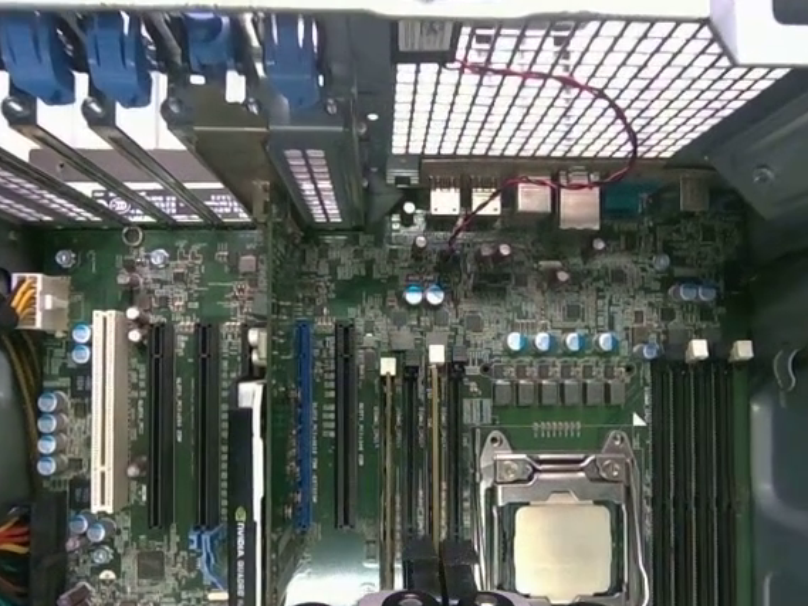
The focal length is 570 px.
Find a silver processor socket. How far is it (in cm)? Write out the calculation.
Pixel: (561, 547)
Opposite edges: (479, 524), (639, 524)
Size in the image = 639 - 479 = 160 px
Actual size ~ 7.2 cm
Depth = focal length * actual size / size in the image = 570 * 7.2 / 160 = 25.6 cm
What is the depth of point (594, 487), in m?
0.25
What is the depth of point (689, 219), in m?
0.26
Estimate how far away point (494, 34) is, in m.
0.13
